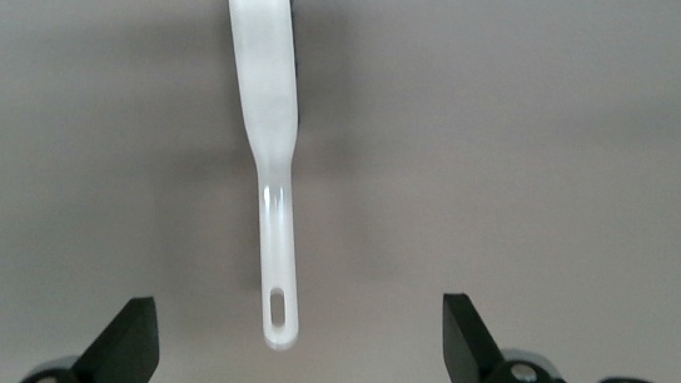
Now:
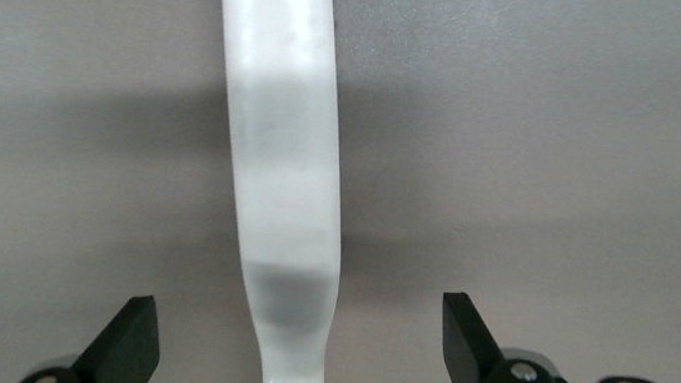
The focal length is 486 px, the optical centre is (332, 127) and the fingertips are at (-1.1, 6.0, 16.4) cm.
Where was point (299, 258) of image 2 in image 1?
[273, 113]
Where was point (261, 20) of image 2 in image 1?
out of view
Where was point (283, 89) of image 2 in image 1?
[262, 21]
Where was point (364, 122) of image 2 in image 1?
[314, 38]
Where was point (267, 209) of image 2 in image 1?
[256, 86]
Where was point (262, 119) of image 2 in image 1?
[251, 37]
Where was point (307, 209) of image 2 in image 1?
[277, 85]
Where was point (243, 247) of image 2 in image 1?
[244, 108]
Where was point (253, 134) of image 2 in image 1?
[246, 45]
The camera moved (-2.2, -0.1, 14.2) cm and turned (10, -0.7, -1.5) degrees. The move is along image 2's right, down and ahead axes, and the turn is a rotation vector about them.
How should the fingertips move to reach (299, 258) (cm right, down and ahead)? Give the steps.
Same point in image 1: (273, 113)
Lens distortion: small
Corrected for the turn = (273, 113) rotated by (-10, 0.7, 1.5) degrees = (278, 197)
Disparity in y = 197 − 258 = -61 px
Pixels from centre = 197 − 127 = 70 px
Depth = (focal length × move down − pixels from centre × move ahead) / disparity = (486 × (-0.1) − 70 × 14.2) / (-61) = (-48.6 − 994) / (-61) = -1042.6 / (-61) = 17.1 cm
Right of the camera = (x − centre x) × depth / focal length = (299 − 332) × 17.1 / 486 = -1.2 cm
Down from the camera = (y − centre y) × depth / focal length = (258 − 127) × 17.1 / 486 = 4.6 cm
Offset = (right, down, depth) − fingertips = (-1.2, 4.6, 17.1) − (-1.1, 6.0, 16.4) = (-0.1, -1.4, 0.7) cm
Is that point where the fingertips would close? maybe
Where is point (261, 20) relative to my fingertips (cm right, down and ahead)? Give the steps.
Same point in image 1: out of view, so can't triangulate
Depth by eye ≈ 16.0 cm
Right of the camera = (x − centre x) × depth / focal length = (261 − 332) × 16.0 / 486 = -2.3 cm
Down from the camera = (y − centre y) × depth / focal length = (20 − 127) × 16.0 / 486 = -3.5 cm
Offset = (right, down, depth) − fingertips = (-2.3, -3.5, 16.0) − (-1.1, 6.0, 16.4) = (-1.2, -9.5, -0.4) cm
Is that point where the fingertips would close? no
